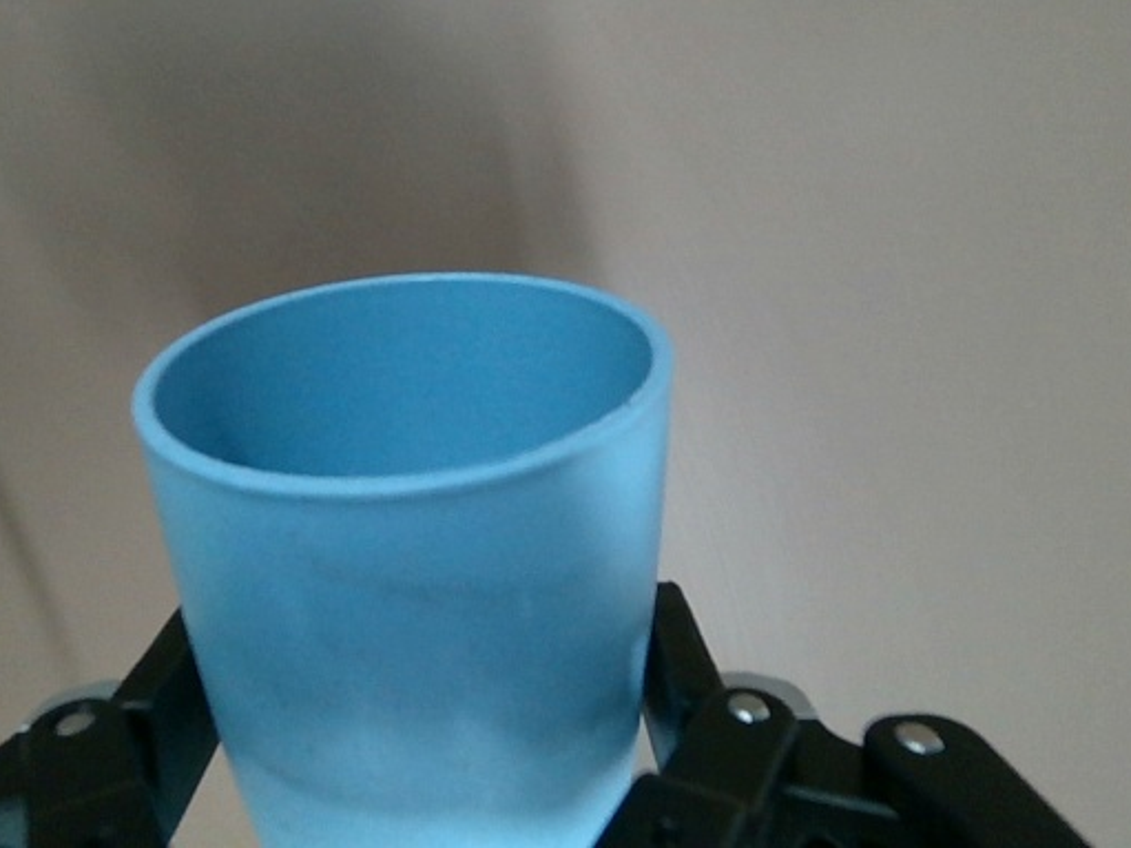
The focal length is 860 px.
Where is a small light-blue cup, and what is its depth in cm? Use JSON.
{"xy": [423, 592], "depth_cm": 10.4}
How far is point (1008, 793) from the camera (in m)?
0.10
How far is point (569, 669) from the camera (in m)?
0.12
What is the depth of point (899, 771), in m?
0.10
